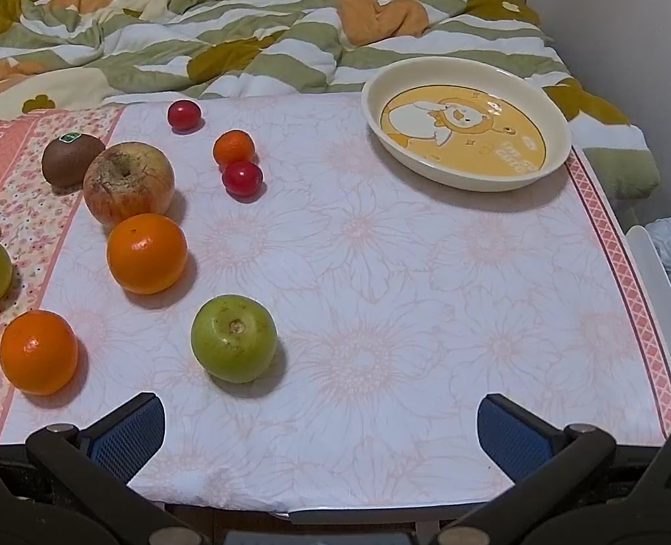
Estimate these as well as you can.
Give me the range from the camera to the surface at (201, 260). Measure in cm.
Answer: 35.8cm
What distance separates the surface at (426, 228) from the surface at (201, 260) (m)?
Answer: 0.174m
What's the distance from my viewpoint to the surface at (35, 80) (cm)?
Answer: 78.0cm
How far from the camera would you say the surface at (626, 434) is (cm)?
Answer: 27.1cm
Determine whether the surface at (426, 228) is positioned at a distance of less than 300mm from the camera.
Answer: no
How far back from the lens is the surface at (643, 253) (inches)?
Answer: 13.1in
